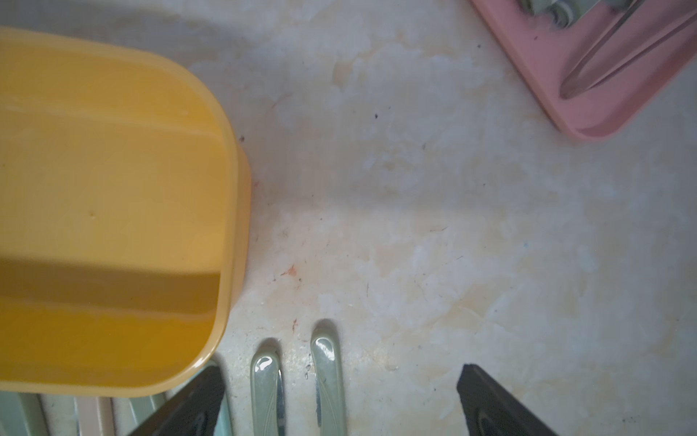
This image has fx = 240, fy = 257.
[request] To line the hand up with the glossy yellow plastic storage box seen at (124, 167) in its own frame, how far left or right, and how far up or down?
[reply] It's 0.16 metres left and 0.05 metres up.
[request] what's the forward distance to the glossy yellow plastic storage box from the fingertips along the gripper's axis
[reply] Still 0.11 metres.
